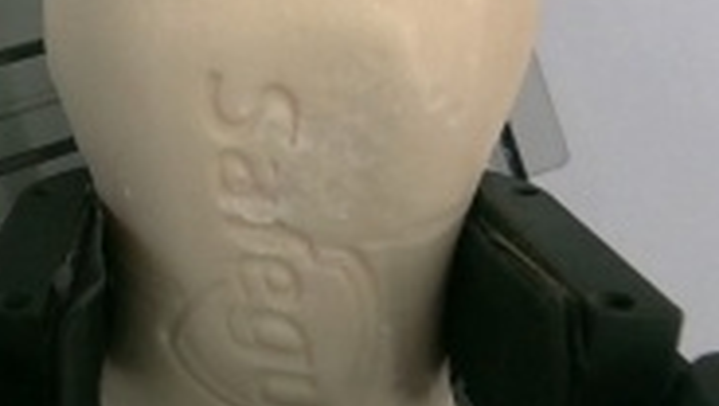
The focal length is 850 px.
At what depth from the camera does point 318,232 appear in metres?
0.082

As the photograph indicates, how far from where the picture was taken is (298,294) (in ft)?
0.276

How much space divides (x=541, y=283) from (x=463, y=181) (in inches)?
0.50

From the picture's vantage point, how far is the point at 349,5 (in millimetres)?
74

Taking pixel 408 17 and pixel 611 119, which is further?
pixel 611 119

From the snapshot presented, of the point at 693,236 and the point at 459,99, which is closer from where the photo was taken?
the point at 459,99

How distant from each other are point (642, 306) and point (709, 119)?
162 mm

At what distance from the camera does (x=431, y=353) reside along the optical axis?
0.313 feet

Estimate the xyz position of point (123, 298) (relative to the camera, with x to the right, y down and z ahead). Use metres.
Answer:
(-0.025, 0.010, 0.087)

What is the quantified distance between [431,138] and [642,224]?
0.148 m

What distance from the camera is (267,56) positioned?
7.4 cm

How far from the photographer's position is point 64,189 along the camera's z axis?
0.302ft

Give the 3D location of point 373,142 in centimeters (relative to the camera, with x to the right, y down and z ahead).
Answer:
(0.1, -0.6, 7.9)

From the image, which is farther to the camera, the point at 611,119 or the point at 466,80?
the point at 611,119

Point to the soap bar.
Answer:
(287, 204)

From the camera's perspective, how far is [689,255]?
221mm

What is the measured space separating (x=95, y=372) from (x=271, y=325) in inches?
0.72

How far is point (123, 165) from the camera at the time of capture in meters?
0.080
